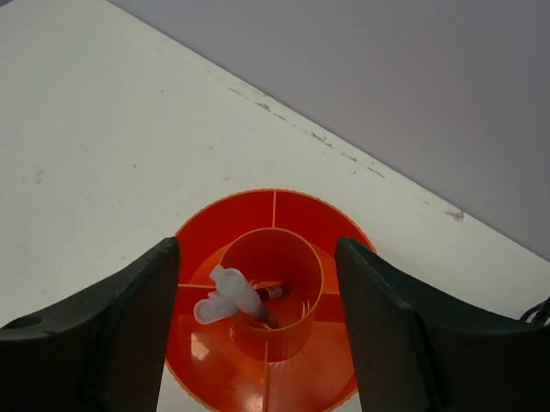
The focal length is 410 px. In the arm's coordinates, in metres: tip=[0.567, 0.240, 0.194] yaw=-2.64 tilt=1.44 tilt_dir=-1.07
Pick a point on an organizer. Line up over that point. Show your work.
Organizer: pixel (236, 369)
Going straight down, the gripper lands at: (259, 320)
Gap right in the image ≈ -0.017 m
Gap up in the image ≈ -0.012 m
Image right, in the arm's axes = (cos(yaw), sin(yaw)) = (cos(-2.64), sin(-2.64)) = (-0.877, -0.481)
Image up, in the arm's axes = (-sin(yaw), cos(yaw)) = (0.481, -0.877)
Move = gap right * image right + gap up * image up = -0.017 * (-0.877, -0.481) + (-0.012) * (0.481, -0.877) = (0.009, 0.019) m
Goal = tip + move = (0.567, 0.240) + (0.009, 0.019) = (0.576, 0.259) m
Length of the move = sqrt(0.009^2 + 0.019^2) = 0.021 m
Lined up before the move (within 0.02 m)? 0.021 >= 0.02, so no
